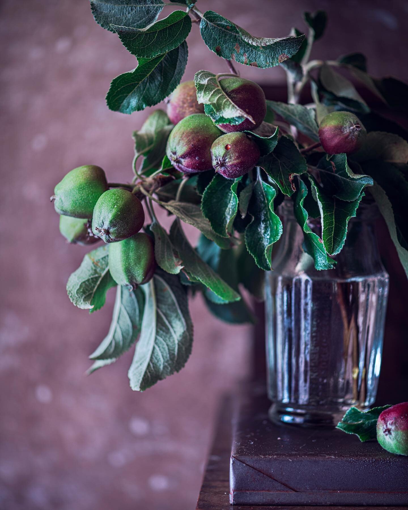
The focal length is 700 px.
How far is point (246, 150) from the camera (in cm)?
40.9
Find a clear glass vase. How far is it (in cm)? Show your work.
Pixel: (325, 323)
Edges: (313, 425), (362, 203)
Span in the image = √((362 - 313)² + (425 - 203)²) = 227 px
True span ≈ 15.9 cm
Distance from the camera = focal length × true span / span in the image = 700 × 15.9 / 227 = 49.0 cm
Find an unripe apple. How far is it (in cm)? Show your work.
Pixel: (192, 144)
Edges: (181, 171), (203, 114)
Span in the image = √((203 - 181)² + (171 - 114)²) = 61 px
True span ≈ 3.8 cm
Distance from the camera = focal length × true span / span in the image = 700 × 3.8 / 61 = 43.6 cm
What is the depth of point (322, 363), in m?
0.49
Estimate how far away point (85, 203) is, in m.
0.43
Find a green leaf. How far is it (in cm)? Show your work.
Pixel: (161, 332)
Edges: (151, 385), (173, 275)
Span in the image = √((173 - 151)² + (385 - 275)²) = 112 px
True span ≈ 7.7 cm
Distance from the camera = focal length × true span / span in the image = 700 × 7.7 / 112 = 48.1 cm
